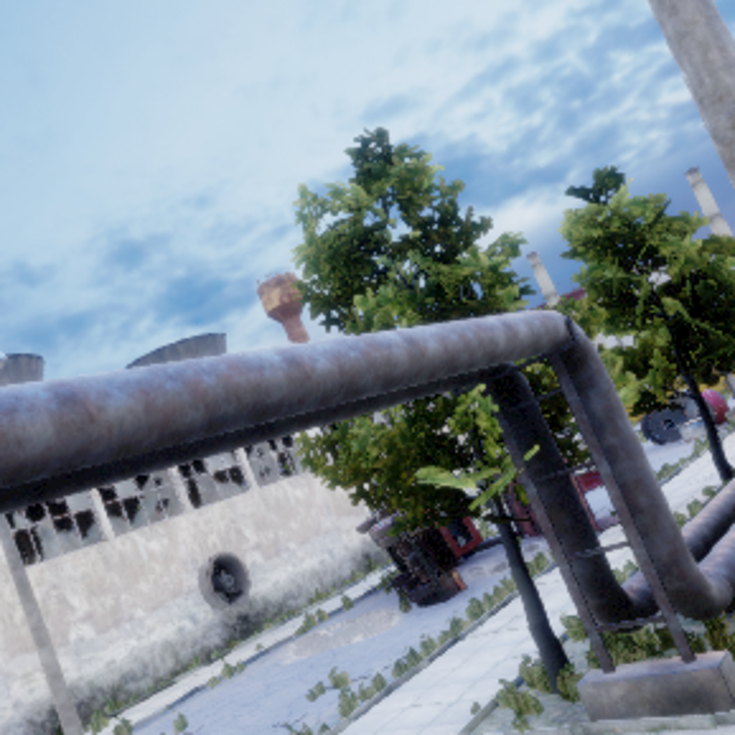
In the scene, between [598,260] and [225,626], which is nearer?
[598,260]

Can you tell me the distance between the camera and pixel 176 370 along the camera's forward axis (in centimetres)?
541

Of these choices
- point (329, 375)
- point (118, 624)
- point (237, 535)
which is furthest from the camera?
point (237, 535)

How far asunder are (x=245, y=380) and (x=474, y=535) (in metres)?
25.9

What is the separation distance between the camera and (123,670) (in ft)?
83.5

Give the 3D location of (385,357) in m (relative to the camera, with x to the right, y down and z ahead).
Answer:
(0.09, -0.05, 7.51)

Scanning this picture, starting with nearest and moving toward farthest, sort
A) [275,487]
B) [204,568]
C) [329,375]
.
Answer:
[329,375] → [204,568] → [275,487]

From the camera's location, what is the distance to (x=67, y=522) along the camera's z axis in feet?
153

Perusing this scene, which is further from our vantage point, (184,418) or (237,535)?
(237,535)

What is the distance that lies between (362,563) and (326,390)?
32445mm

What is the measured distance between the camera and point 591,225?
87.2 ft

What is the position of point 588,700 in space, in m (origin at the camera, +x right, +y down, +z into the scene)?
(2.81, 4.47, 11.28)

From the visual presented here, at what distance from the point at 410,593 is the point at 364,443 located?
487 inches

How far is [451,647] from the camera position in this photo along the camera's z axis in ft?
60.4

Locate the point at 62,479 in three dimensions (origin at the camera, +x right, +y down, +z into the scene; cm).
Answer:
(-221, 82, 552)

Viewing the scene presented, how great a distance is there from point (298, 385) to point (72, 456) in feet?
7.29

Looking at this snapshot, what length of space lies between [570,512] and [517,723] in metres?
3.30

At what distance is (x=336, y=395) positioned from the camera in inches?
272

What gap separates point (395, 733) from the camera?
44.5ft

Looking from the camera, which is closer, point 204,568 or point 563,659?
point 563,659

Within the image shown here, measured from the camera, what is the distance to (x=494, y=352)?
9488 millimetres

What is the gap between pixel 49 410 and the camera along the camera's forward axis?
4.38 meters

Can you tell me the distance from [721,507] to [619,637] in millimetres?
3992
